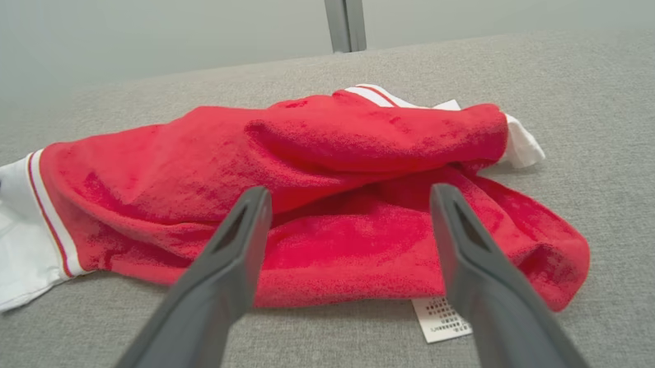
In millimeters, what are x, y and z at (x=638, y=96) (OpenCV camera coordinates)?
(250, -70, 312)

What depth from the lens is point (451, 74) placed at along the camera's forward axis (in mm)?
385

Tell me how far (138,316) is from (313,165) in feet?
0.43

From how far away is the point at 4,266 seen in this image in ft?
0.91

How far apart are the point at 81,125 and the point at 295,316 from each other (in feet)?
1.14

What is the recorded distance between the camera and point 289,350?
0.21 m

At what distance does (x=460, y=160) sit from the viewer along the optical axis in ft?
0.71

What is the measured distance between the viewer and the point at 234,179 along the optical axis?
21.7cm

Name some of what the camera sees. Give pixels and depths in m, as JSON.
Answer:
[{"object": "garment", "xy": [155, 184], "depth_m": 0.227}]

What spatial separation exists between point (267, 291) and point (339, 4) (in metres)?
0.71

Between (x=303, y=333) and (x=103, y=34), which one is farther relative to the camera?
(x=103, y=34)

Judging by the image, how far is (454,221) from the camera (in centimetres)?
9.3

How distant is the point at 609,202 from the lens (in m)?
0.24

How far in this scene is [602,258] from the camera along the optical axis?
0.21 m

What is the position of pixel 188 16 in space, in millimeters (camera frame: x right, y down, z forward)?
(-288, -346, 828)

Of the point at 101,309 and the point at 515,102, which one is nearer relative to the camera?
the point at 101,309

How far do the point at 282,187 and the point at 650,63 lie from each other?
36.7 centimetres

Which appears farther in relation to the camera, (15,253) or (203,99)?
(203,99)
